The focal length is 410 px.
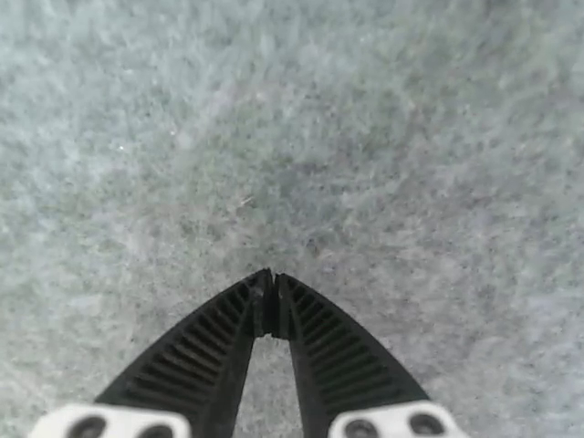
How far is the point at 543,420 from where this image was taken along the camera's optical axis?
0.483 ft

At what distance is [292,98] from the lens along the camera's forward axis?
11.5 cm

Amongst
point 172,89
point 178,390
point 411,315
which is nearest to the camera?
point 178,390

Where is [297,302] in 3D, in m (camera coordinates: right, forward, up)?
(-0.001, 0.112, -0.023)

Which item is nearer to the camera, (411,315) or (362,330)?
(362,330)

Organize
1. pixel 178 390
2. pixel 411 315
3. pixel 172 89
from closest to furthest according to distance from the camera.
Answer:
pixel 178 390
pixel 172 89
pixel 411 315

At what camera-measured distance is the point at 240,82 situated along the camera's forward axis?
0.11 meters

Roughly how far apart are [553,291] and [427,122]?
0.229 feet

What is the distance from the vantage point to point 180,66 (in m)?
0.11

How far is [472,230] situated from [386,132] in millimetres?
41

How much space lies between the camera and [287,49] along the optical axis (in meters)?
0.11

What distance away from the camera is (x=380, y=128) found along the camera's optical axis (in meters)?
0.12

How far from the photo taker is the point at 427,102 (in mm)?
116

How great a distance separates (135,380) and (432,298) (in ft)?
0.29

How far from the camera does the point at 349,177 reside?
0.397 ft

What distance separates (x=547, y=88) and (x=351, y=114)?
5.5 cm

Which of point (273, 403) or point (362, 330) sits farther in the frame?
point (273, 403)

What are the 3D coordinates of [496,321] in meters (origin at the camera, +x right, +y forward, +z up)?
(0.064, 0.135, -0.033)

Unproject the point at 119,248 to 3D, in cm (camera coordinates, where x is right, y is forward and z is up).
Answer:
(-5.4, 12.4, -0.9)

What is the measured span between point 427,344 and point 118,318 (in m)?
0.10

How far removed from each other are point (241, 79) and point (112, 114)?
37 millimetres

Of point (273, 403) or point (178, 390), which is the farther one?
point (273, 403)

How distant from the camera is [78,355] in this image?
133 millimetres
